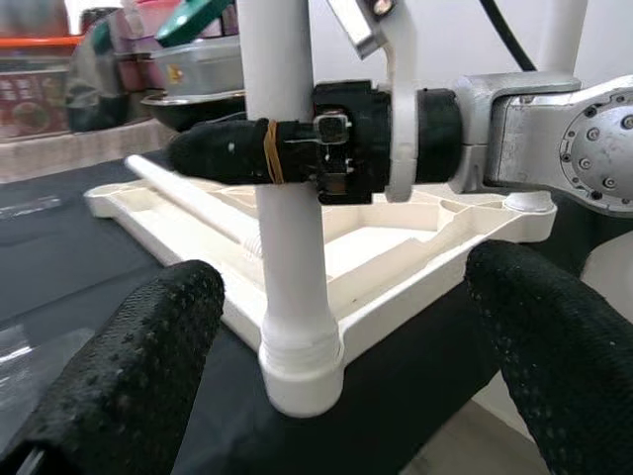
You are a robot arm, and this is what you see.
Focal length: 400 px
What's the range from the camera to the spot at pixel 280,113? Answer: 184 mm
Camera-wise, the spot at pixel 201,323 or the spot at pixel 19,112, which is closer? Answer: the spot at pixel 201,323
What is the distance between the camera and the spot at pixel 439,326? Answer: 332 mm
